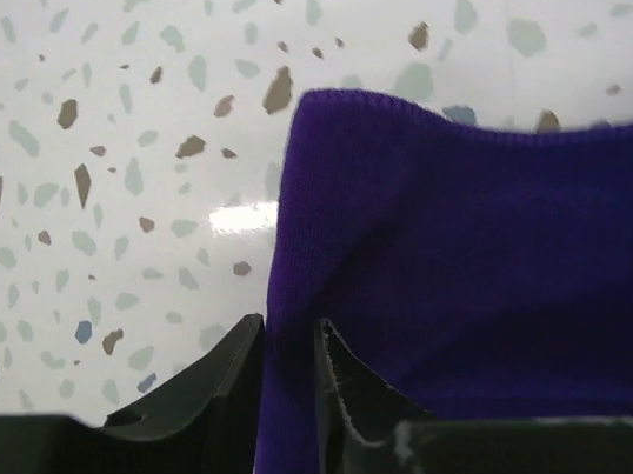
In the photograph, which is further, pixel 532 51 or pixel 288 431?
pixel 532 51

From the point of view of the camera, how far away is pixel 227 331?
0.820 feet

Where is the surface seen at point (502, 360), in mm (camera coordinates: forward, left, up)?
(191, -78, -52)

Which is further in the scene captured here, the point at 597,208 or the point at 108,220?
the point at 108,220

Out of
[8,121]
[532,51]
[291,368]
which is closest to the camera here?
[291,368]

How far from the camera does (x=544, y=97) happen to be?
202mm

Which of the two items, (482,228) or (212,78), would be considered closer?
(482,228)

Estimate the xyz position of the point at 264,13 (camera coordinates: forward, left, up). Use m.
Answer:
(0.242, 0.027, 0.117)

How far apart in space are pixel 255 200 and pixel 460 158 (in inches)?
4.18

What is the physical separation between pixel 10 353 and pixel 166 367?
12.4 cm

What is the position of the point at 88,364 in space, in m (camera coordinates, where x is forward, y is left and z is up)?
(0.279, 0.141, -0.079)

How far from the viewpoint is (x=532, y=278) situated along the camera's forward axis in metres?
0.189

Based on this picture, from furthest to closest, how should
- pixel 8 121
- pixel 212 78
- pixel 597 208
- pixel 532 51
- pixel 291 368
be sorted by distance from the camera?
pixel 8 121 > pixel 212 78 > pixel 532 51 > pixel 597 208 > pixel 291 368

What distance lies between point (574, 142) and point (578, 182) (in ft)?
0.054

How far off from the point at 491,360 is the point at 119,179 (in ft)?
0.734

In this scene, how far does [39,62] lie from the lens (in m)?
0.289

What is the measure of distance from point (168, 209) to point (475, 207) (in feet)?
0.542

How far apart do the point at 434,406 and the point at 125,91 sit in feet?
0.786

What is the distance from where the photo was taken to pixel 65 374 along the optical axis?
0.935 ft

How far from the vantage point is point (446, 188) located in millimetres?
194

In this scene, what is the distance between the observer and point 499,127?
0.681 ft

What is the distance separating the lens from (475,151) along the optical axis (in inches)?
7.65

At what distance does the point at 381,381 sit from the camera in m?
0.091
